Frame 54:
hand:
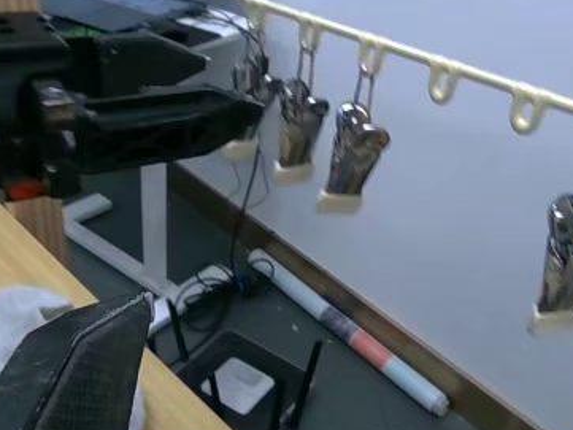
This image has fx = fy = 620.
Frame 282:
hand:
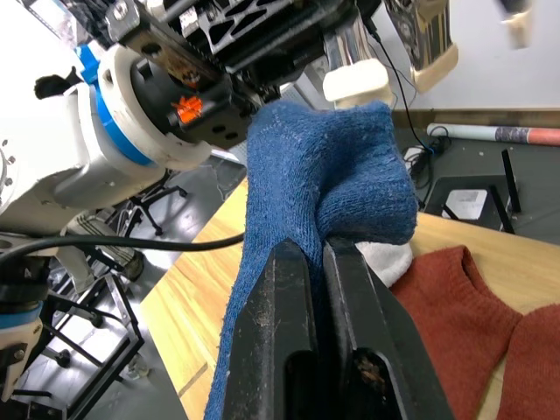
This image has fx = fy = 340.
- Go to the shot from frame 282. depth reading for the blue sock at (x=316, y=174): 4.0in
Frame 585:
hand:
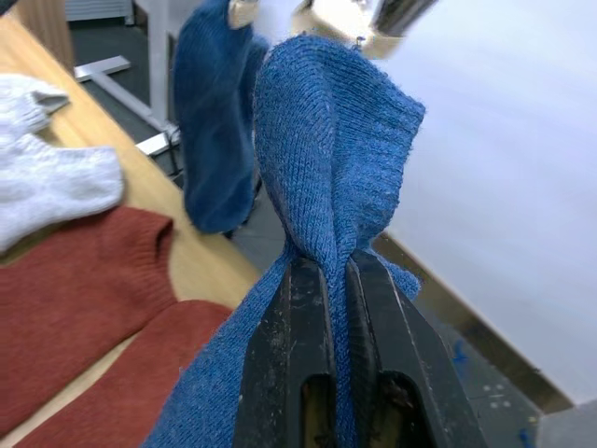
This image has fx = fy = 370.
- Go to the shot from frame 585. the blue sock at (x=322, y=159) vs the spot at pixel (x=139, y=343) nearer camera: The blue sock at (x=322, y=159)
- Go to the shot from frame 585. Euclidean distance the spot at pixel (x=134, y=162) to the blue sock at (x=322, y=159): 10.0in
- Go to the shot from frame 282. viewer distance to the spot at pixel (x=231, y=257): 19.1in
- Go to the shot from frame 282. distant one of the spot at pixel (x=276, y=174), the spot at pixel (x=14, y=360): The spot at pixel (x=14, y=360)
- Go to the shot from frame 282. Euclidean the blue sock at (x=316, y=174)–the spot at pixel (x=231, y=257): 15.8in
